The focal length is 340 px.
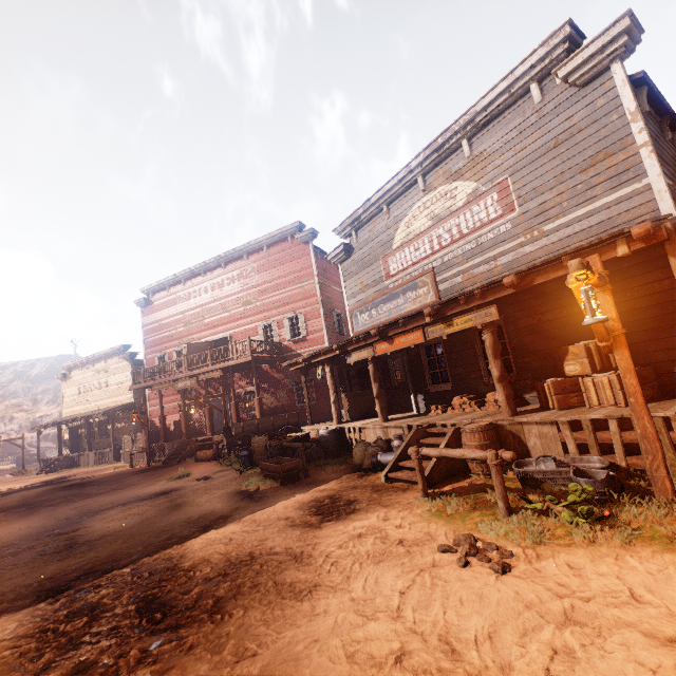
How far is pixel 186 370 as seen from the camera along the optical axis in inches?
787

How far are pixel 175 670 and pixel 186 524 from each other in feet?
14.8

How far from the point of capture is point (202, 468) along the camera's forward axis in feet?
47.2

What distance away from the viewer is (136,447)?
874 inches

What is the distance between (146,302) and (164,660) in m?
28.1

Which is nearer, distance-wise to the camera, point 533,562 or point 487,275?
point 533,562

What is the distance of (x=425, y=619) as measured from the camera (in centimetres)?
300

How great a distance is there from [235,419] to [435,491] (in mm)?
14445

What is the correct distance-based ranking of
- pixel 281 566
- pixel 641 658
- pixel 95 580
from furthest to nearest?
pixel 95 580, pixel 281 566, pixel 641 658

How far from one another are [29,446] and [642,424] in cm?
6888

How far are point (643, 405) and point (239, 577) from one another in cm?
570

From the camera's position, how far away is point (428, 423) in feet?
28.0

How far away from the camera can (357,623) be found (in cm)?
311

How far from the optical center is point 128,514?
8.54 m

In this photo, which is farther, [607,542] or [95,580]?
[95,580]

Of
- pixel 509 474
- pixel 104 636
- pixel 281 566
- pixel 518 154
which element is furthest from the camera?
pixel 518 154

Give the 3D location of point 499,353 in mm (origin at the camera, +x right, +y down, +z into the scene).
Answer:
(3433, 326, 7203)

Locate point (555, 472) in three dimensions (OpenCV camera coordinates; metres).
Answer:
(3.37, 2.09, 5.25)

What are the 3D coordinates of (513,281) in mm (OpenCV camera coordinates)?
(3258, -1047, 6262)

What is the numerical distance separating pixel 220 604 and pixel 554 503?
431 centimetres

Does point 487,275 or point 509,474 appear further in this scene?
point 487,275

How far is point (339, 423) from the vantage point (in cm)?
1216

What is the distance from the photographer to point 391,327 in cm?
934
